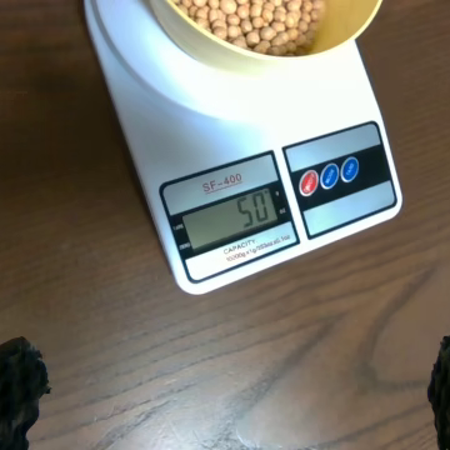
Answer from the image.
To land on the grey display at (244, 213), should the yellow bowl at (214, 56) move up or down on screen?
down
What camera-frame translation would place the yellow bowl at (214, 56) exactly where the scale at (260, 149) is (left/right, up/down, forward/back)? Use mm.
right 23 mm, down 32 mm and forward 47 mm
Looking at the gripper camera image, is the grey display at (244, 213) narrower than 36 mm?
yes
